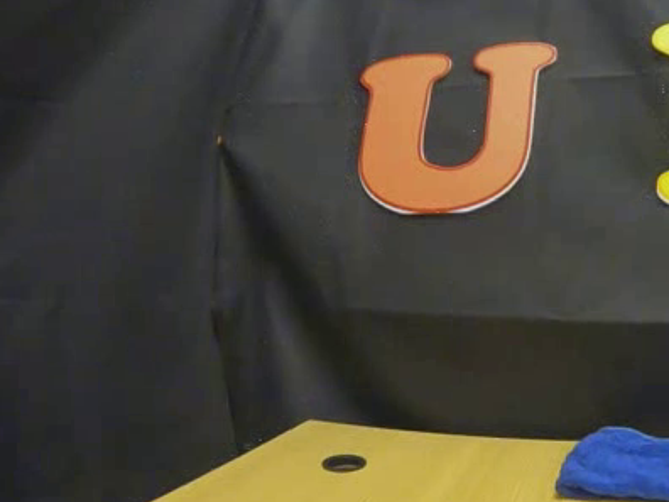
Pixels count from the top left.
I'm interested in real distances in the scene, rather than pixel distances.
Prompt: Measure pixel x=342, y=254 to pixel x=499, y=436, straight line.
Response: 37 centimetres.

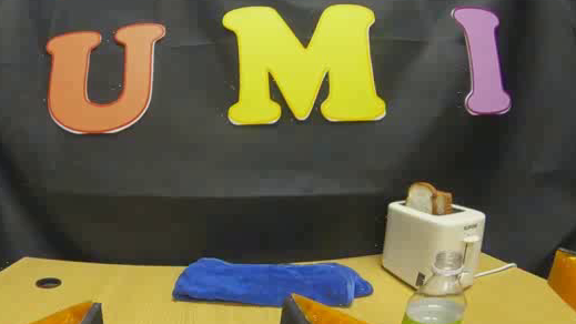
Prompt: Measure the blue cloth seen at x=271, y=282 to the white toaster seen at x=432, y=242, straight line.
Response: 29 centimetres.

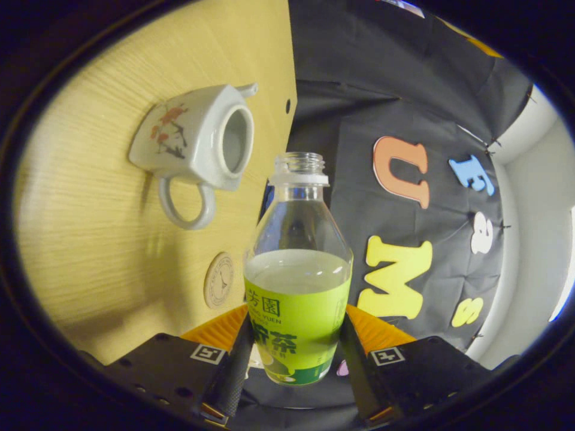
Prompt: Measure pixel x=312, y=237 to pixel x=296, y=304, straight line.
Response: 4 centimetres.

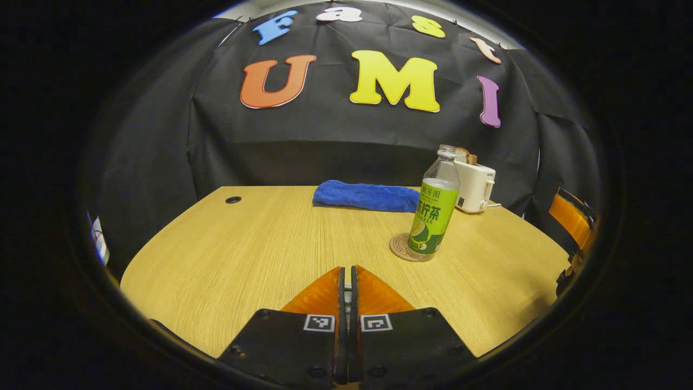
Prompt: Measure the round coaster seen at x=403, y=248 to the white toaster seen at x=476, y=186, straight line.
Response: 31 centimetres.

